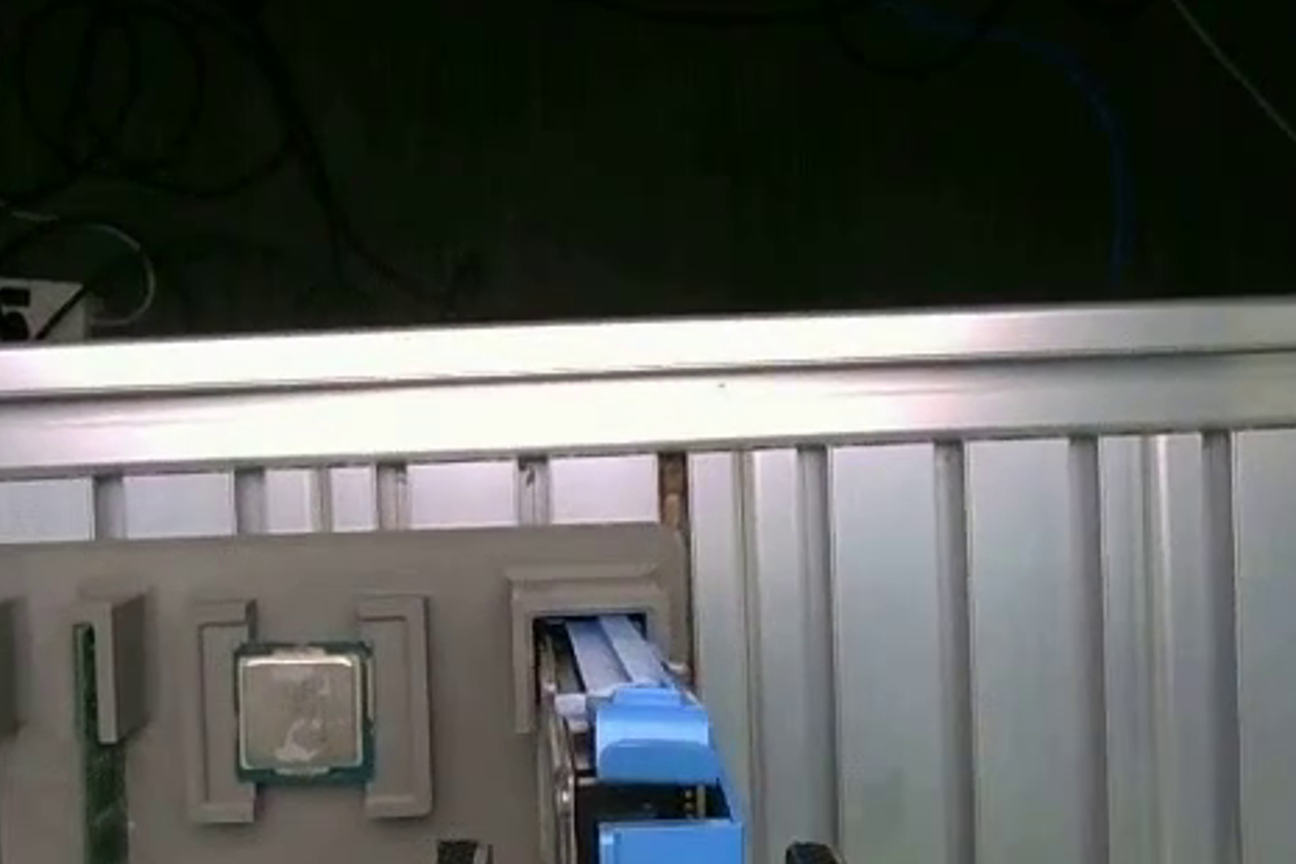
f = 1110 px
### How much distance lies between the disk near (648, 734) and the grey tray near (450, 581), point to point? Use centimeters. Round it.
15 cm

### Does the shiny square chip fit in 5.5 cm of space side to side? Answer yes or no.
Yes

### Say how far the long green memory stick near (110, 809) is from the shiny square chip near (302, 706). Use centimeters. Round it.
6 cm

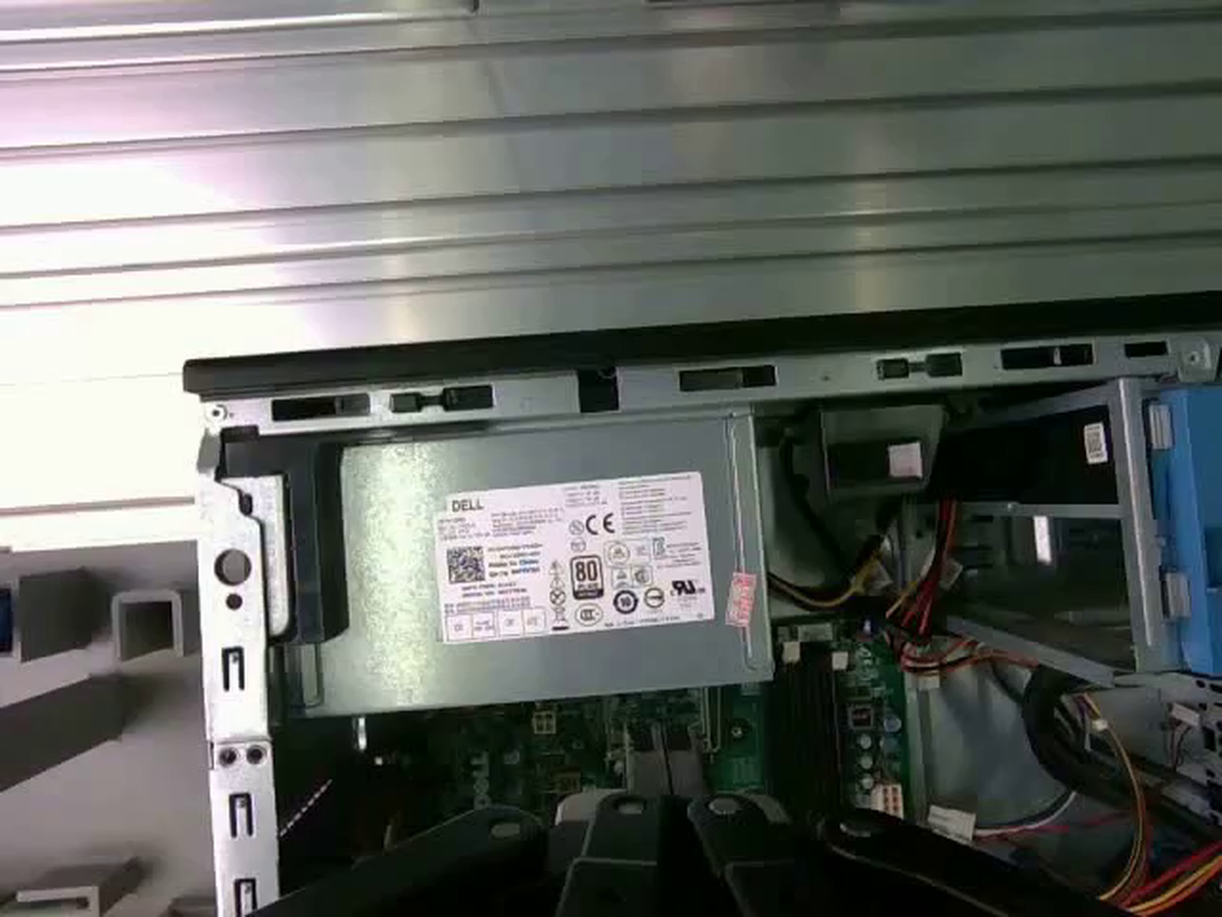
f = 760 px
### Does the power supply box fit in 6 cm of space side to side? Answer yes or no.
No

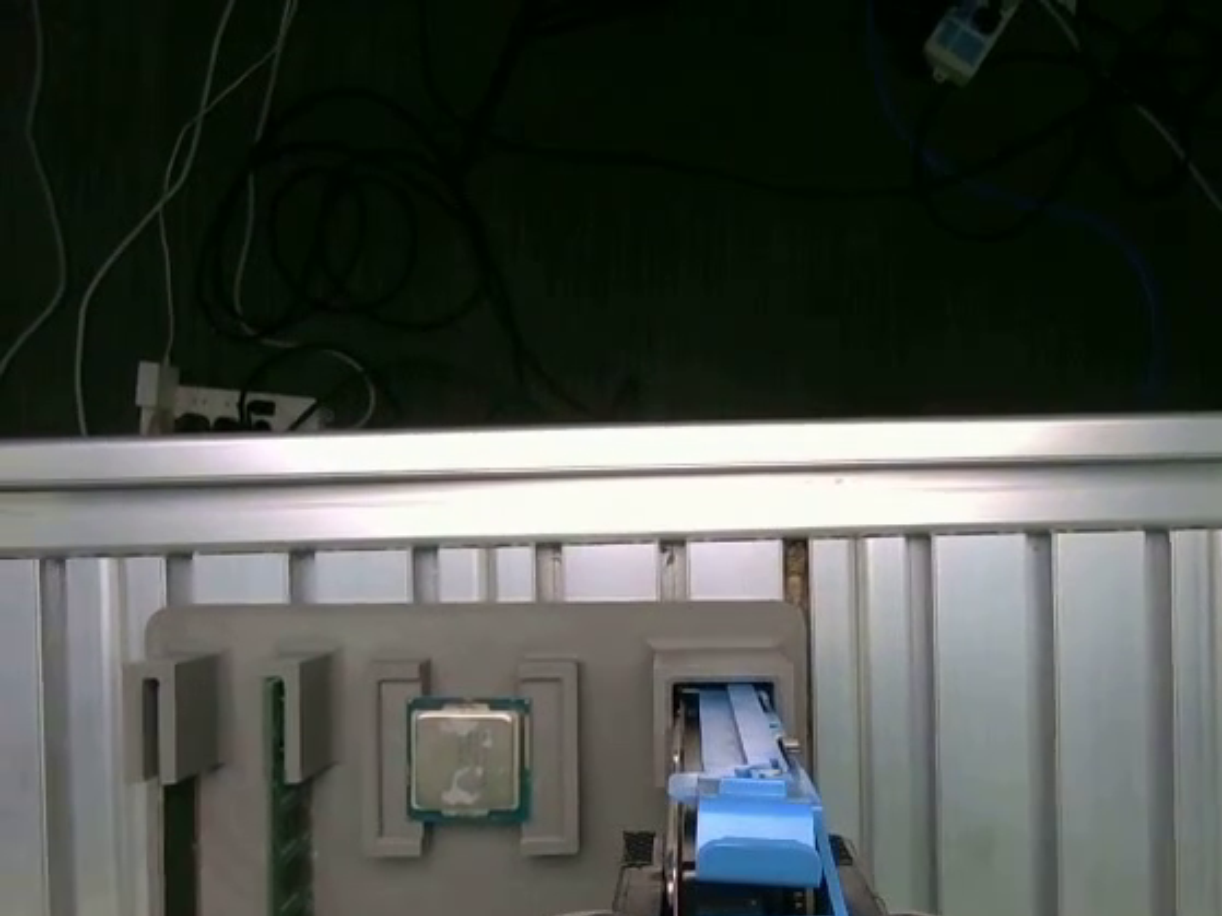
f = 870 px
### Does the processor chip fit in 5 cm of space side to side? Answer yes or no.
Yes

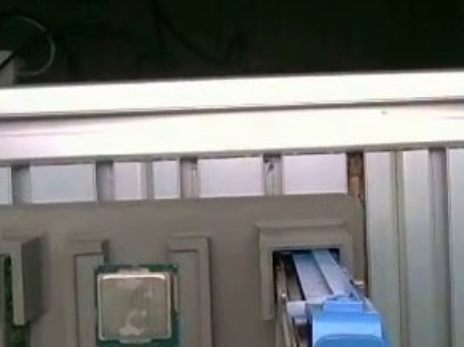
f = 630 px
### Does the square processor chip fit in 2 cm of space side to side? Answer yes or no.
No

